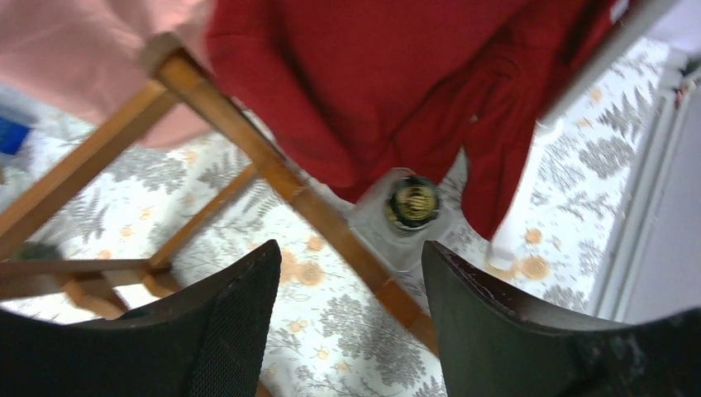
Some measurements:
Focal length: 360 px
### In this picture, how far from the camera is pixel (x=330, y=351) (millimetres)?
442 millimetres

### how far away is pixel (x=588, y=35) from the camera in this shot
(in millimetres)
410 millimetres

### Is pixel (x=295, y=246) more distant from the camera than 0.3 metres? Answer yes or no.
yes

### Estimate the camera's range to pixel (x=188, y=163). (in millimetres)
487 millimetres

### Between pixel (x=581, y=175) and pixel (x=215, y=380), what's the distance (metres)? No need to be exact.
0.50 metres

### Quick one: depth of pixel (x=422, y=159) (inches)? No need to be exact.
18 inches

